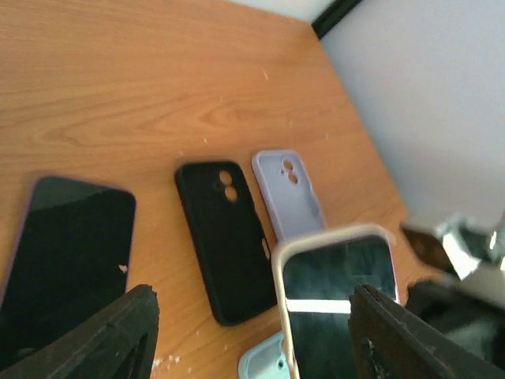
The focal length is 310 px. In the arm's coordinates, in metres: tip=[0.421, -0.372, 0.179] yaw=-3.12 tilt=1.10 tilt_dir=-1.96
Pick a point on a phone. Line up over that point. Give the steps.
Phone: at (230, 244)
Spot straight below the gripper: (106, 337)
Offset right in the picture: about 0.092 m
Offset up in the picture: about 0.085 m
Picture right, in the arm's axes = (cos(yaw), sin(yaw)) = (cos(-3.12), sin(-3.12)) = (-1.000, -0.022)
Picture up, in the arm's axes = (-sin(yaw), cos(yaw)) = (0.022, -1.000)
Move = offset right * picture right + offset up * picture up = 0.092 * (-1.000, -0.022) + 0.085 * (0.022, -1.000) = (-0.090, -0.087) m
Target = tip + move = (0.421, -0.372) + (-0.090, -0.087) = (0.331, -0.459) m
Distance to move = sqrt((-0.090)^2 + (-0.087)^2) = 0.125 m
Lined up before moving (within 0.02 m)? 0.125 >= 0.02, so no
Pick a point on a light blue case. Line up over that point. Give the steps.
Light blue case: at (263, 362)
Spot straight below the gripper: (106, 337)
Offset right in the picture: about 0.135 m
Offset up in the picture: about -0.013 m
Picture right, in the arm's axes = (cos(yaw), sin(yaw)) = (cos(-3.12), sin(-3.12)) = (-1.000, -0.022)
Picture up, in the arm's axes = (-sin(yaw), cos(yaw)) = (0.022, -1.000)
Move = offset right * picture right + offset up * picture up = 0.135 * (-1.000, -0.022) + (-0.013) * (0.022, -1.000) = (-0.135, 0.010) m
Target = tip + move = (0.421, -0.372) + (-0.135, 0.010) = (0.286, -0.362) m
Distance to move = sqrt((-0.135)^2 + 0.010^2) = 0.135 m
Lined up before moving (within 0.02 m)? 0.135 >= 0.02, so no
